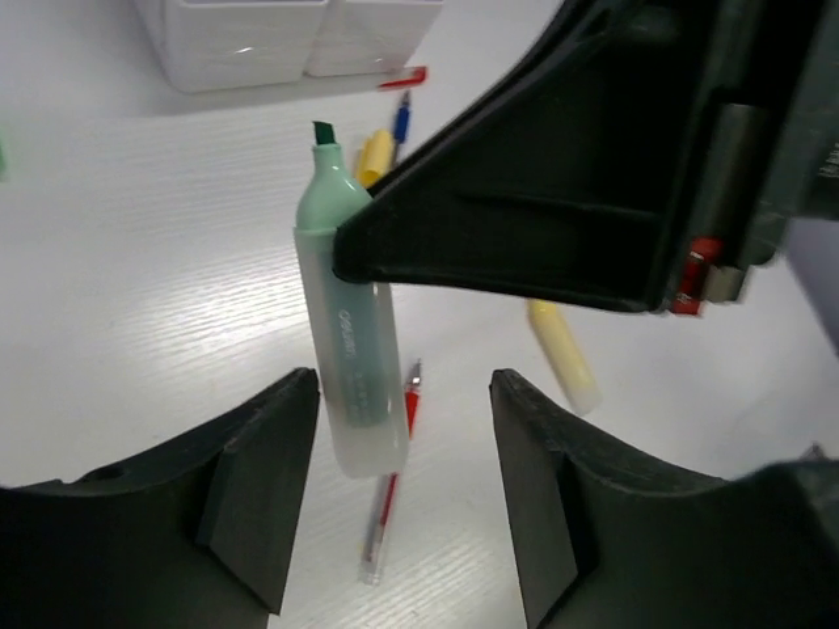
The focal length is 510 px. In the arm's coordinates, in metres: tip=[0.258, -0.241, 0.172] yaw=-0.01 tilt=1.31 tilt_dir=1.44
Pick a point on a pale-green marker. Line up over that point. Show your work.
Pale-green marker: pixel (350, 315)
Going straight down, the gripper lands at: (399, 379)
Gap right in the image ≈ -0.019 m
Gap up in the image ≈ 0.013 m
Image right, in the arm's axes = (cos(yaw), sin(yaw)) = (cos(-0.01), sin(-0.01)) = (1.000, -0.010)
Image up, in the arm's axes = (-sin(yaw), cos(yaw)) = (0.010, 1.000)
Move = gap right × image right + gap up × image up = -0.019 × (1.000, -0.010) + 0.013 × (0.010, 1.000) = (-0.019, 0.013) m
Goal = tip + move = (0.258, -0.241) + (-0.019, 0.013) = (0.239, -0.228) m
Distance to move = √((-0.019)² + 0.013²) = 0.023 m
Lined up before the move (within 0.02 m)? 0.023 ≥ 0.02, so no
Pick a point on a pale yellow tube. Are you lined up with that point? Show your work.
Pale yellow tube: pixel (569, 366)
Going straight down, the gripper lands at: (399, 379)
Gap right in the image ≈ 0.198 m
Gap up in the image ≈ 0.075 m
Image right, in the arm's axes = (cos(yaw), sin(yaw)) = (cos(-0.01), sin(-0.01)) = (1.000, -0.010)
Image up, in the arm's axes = (-sin(yaw), cos(yaw)) = (0.010, 1.000)
Move = gap right × image right + gap up × image up = 0.198 × (1.000, -0.010) + 0.075 × (0.010, 1.000) = (0.199, 0.073) m
Goal = tip + move = (0.258, -0.241) + (0.199, 0.073) = (0.457, -0.168) m
Distance to move = √(0.199² + 0.073²) = 0.212 m
Lined up (within 0.02 m)? 0.212 ≥ 0.02, so no
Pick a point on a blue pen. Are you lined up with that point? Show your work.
Blue pen: pixel (403, 117)
Going straight down, the gripper lands at: (399, 379)
Gap right in the image ≈ 0.057 m
Gap up in the image ≈ 0.253 m
Image right, in the arm's axes = (cos(yaw), sin(yaw)) = (cos(-0.01), sin(-0.01)) = (1.000, -0.010)
Image up, in the arm's axes = (-sin(yaw), cos(yaw)) = (0.010, 1.000)
Move = gap right × image right + gap up × image up = 0.057 × (1.000, -0.010) + 0.253 × (0.010, 1.000) = (0.060, 0.252) m
Goal = tip + move = (0.258, -0.241) + (0.060, 0.252) = (0.318, 0.011) m
Distance to move = √(0.060² + 0.252²) = 0.259 m
Lined up (within 0.02 m)? 0.259 ≥ 0.02, so no
